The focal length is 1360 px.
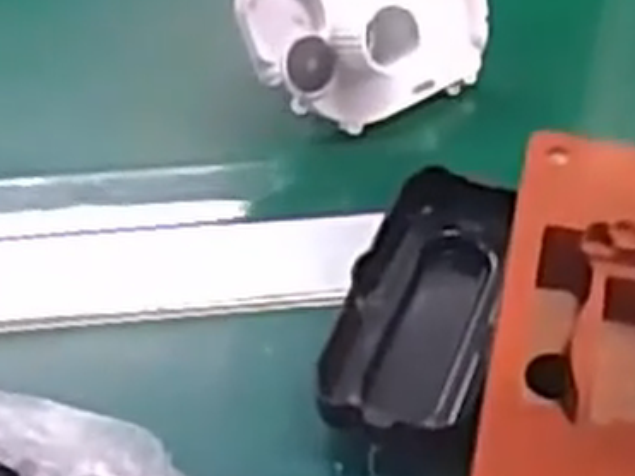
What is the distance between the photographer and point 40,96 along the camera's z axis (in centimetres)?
218.0

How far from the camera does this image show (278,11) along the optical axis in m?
0.503

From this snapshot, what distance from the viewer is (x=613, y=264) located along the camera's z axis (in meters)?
0.408

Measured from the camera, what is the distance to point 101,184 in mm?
516

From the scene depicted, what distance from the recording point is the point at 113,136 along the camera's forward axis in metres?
2.245

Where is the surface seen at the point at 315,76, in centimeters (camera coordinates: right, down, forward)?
(-0.1, -6.0, 51.6)

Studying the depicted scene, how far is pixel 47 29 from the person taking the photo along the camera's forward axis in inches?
85.96

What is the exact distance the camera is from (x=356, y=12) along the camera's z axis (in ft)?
1.702

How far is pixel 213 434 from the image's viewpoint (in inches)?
18.01

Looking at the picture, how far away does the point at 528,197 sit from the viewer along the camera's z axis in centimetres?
41.7
